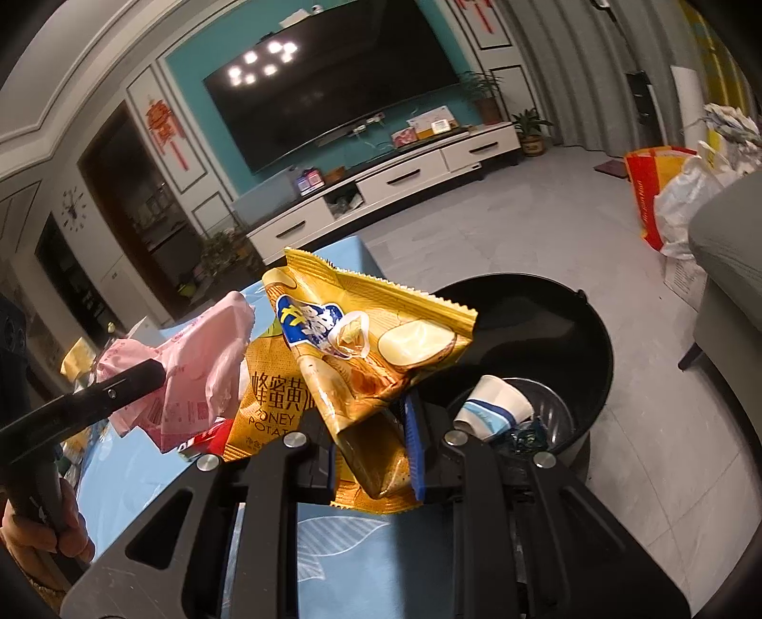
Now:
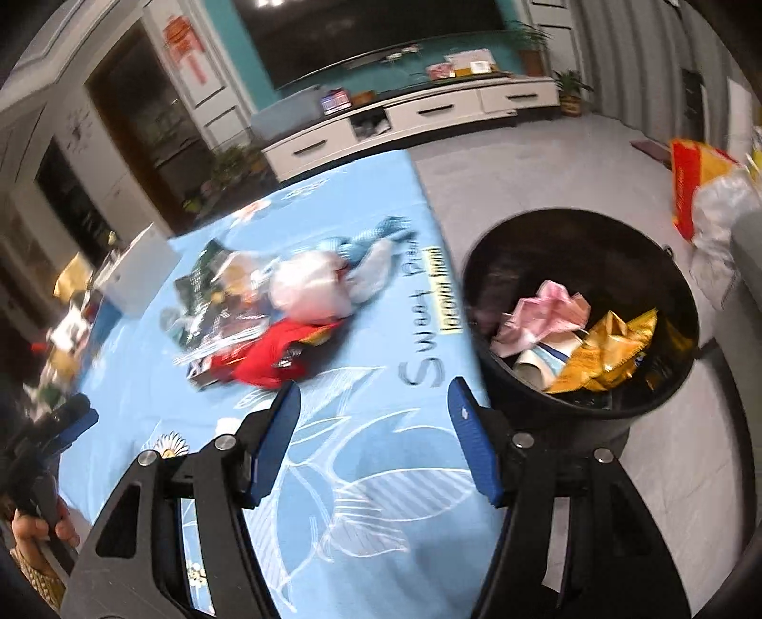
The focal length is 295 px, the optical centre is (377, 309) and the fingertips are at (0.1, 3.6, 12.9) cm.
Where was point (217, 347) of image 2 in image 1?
[197, 426]
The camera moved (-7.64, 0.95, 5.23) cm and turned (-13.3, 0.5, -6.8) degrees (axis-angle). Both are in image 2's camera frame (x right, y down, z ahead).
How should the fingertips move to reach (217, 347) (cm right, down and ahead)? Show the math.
Same point in image 1: (197, 426)
Lens distortion: too large to triangulate
Estimated depth: about 23.3 cm
Right of the camera: about -14.2 cm
Down from the camera: about 3.3 cm
From the fingertips = (right, down, depth) - fingertips = (-14.2, 3.3, 23.3) - (0.1, 3.6, 12.9) = (-14.3, -0.3, 10.4) cm
Between the fingers? no
